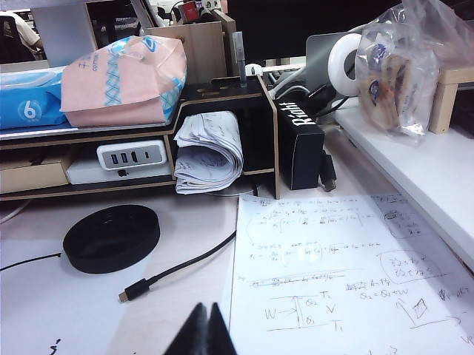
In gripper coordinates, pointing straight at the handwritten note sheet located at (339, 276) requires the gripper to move down.
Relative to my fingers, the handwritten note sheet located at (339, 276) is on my right.
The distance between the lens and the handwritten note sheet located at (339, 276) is 30.8cm.
